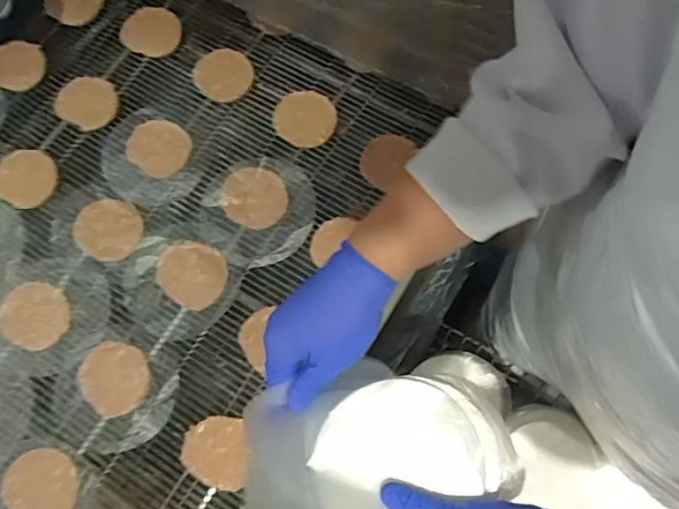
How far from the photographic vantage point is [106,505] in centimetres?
51.6

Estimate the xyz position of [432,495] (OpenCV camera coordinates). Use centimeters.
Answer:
(6.7, 17.1, 37.7)

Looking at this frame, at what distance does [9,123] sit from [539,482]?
780mm

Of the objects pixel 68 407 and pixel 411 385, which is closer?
pixel 411 385

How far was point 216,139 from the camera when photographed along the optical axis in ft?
2.055

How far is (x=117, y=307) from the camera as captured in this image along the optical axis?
0.577 meters

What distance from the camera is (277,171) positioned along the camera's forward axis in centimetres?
59.4

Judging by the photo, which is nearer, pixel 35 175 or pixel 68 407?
pixel 68 407

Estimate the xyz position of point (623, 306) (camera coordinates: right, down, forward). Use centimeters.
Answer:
(15.4, 2.8, 27.8)

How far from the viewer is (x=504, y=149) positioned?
1.156ft

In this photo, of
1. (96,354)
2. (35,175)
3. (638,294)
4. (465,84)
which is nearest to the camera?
(638,294)

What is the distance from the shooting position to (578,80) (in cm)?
32.5

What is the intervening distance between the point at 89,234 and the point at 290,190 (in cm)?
22.0

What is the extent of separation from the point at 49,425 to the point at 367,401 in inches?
13.19

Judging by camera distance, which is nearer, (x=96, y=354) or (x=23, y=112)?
(x=96, y=354)

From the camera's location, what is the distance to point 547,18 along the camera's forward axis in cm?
30.9

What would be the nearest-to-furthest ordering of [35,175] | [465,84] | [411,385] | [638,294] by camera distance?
[638,294], [411,385], [465,84], [35,175]

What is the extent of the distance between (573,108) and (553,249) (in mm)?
184

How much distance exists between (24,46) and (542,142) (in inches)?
25.41

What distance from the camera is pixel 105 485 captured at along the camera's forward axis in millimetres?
521

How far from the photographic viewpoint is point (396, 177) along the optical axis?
58.2 centimetres

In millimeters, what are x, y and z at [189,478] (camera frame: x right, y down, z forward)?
(-139, 211, 519)
